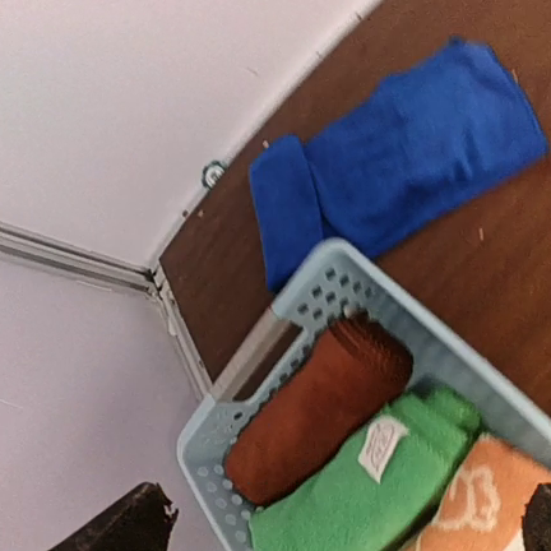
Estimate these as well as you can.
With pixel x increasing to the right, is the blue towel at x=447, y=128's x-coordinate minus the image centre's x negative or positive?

positive

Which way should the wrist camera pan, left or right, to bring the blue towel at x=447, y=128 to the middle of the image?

right

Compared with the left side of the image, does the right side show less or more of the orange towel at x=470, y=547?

more

